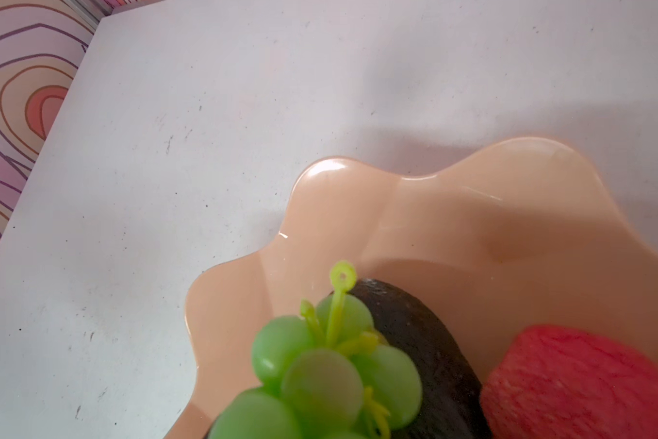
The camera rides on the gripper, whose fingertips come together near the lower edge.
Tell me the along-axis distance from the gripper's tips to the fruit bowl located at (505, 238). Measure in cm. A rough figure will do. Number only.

7

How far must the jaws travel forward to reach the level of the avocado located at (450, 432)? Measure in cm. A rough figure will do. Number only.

2

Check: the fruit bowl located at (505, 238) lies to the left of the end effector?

No.

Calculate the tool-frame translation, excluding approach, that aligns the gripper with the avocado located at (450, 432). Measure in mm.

right by 60, then down by 32

